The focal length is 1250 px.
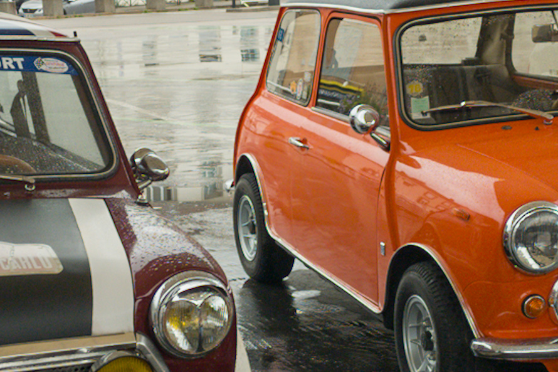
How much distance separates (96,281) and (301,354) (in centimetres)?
246

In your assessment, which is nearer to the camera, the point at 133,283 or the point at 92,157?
the point at 133,283

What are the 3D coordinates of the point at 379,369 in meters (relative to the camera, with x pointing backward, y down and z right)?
(-5.73, 0.84, 0.46)

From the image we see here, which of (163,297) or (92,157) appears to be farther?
(92,157)

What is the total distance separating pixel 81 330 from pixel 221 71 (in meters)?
17.8

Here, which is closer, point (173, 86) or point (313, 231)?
point (313, 231)

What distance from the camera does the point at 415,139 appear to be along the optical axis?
17.6 feet

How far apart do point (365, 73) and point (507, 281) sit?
1.61 m

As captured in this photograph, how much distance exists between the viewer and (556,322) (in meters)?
4.56

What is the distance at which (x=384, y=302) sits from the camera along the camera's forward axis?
17.6ft

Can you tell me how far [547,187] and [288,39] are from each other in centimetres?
255

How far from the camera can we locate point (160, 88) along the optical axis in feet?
61.1

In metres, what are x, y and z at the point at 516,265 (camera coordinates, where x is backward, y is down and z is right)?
(-4.51, 0.28, 0.85)

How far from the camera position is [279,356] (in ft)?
19.5

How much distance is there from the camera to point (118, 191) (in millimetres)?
4503

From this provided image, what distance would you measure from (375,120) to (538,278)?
48.8 inches

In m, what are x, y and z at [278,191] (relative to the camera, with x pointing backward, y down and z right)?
(-6.64, 0.03, -0.01)

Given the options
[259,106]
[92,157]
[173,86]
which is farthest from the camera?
[173,86]

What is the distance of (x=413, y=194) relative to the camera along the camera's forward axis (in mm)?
5083

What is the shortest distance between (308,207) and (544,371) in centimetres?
159

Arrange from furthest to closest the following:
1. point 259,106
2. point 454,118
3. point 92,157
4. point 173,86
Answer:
point 173,86, point 259,106, point 454,118, point 92,157

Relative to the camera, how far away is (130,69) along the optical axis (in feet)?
72.2

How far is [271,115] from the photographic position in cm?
682
